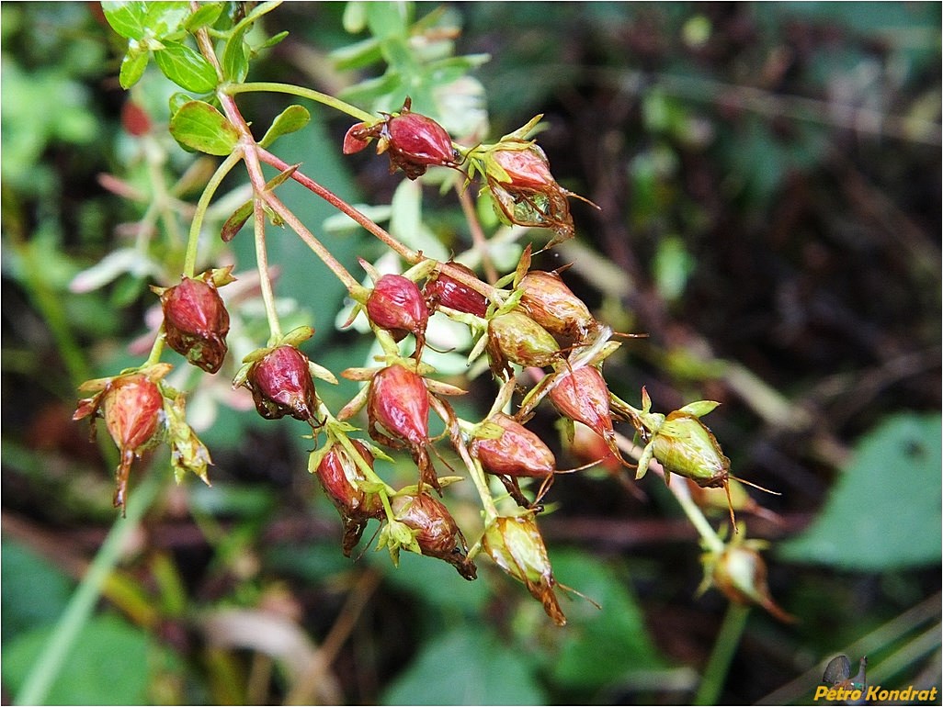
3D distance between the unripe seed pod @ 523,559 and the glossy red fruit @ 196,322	1.1 inches
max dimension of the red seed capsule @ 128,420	0.4 inches
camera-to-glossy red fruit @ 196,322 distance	3.5 inches
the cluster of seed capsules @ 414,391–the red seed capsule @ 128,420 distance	0.8 inches
